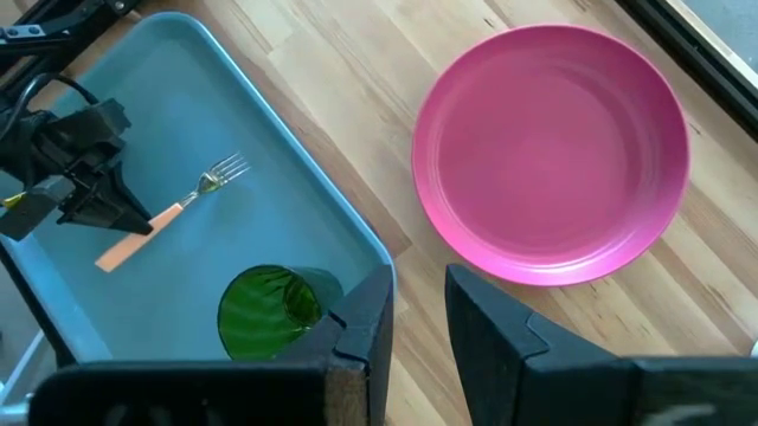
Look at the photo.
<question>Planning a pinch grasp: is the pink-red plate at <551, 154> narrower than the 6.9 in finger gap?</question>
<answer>No.</answer>
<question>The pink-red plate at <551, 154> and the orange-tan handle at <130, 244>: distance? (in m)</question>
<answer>approx 0.467 m</answer>
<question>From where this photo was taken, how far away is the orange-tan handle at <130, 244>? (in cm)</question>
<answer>Maybe 42.9 cm.</answer>
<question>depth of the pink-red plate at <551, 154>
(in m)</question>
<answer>About 0.388 m.</answer>
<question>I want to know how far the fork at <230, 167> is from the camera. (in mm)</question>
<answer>Estimated at 443 mm.</answer>
